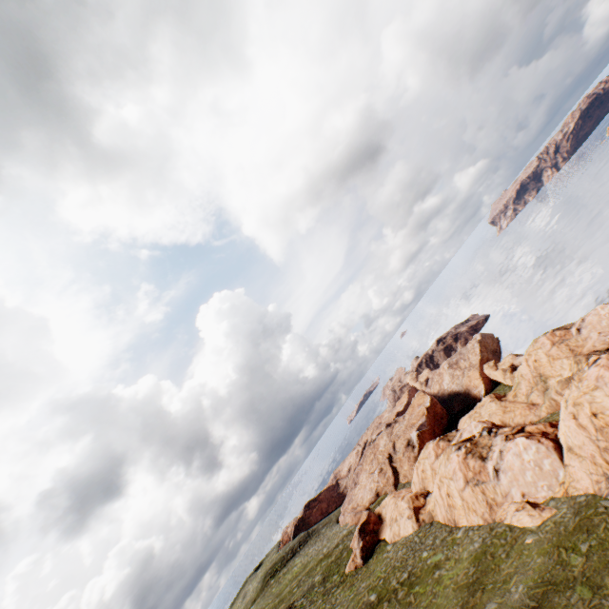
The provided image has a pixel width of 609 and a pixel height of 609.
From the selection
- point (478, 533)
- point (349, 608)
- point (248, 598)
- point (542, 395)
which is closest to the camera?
point (478, 533)

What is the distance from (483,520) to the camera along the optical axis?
1200 inches

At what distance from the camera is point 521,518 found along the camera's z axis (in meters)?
26.2

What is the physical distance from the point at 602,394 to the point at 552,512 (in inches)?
406

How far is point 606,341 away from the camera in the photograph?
41438 mm

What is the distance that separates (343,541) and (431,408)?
35.3 metres

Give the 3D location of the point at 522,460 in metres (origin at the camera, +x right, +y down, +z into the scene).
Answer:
(20.61, 14.68, 28.73)

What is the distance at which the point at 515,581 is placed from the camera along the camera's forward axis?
20.3m

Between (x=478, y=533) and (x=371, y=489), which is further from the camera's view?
(x=371, y=489)

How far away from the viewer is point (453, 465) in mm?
35438

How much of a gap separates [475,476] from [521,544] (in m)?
8.92

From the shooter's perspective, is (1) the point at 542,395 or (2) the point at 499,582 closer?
(2) the point at 499,582

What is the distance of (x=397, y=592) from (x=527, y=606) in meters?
17.6

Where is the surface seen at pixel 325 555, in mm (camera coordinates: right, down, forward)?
(4078, 47759, 58000)

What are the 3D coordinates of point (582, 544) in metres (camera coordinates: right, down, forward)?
(17.31, 14.94, 18.94)

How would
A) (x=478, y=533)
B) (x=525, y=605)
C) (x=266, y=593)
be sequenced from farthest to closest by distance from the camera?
(x=266, y=593)
(x=478, y=533)
(x=525, y=605)

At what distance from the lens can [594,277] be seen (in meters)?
68.9

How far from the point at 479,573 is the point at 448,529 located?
11.6 m

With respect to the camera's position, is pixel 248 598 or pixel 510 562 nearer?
pixel 510 562

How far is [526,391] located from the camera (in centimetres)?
4962

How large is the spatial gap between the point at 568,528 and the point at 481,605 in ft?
26.4

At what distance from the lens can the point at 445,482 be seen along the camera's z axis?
1409 inches

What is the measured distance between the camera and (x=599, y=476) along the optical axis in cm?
2284
